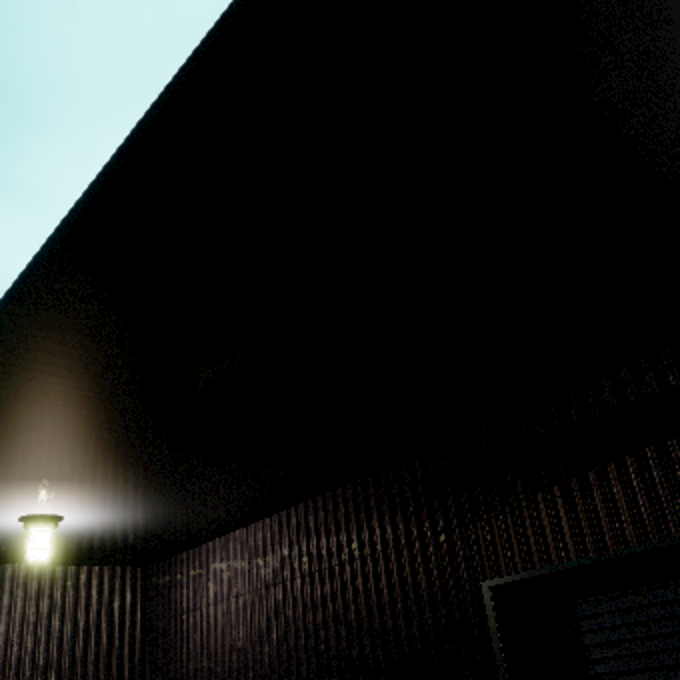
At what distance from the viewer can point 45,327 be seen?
3.66 meters

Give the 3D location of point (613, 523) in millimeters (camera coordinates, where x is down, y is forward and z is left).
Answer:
(1429, 4703, -2106)

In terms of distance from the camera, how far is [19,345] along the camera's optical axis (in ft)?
12.4

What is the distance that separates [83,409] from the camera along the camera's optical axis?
4.61 metres

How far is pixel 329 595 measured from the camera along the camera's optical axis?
672 centimetres

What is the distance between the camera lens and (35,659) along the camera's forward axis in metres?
8.12

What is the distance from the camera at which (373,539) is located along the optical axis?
21.2ft

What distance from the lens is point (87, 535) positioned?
761 centimetres

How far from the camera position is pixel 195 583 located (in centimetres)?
865

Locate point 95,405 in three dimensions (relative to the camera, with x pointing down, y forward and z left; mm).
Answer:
(486, 4573, 1705)

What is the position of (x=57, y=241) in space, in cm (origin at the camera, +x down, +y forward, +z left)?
(-43, 308, 129)

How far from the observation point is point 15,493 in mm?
6013
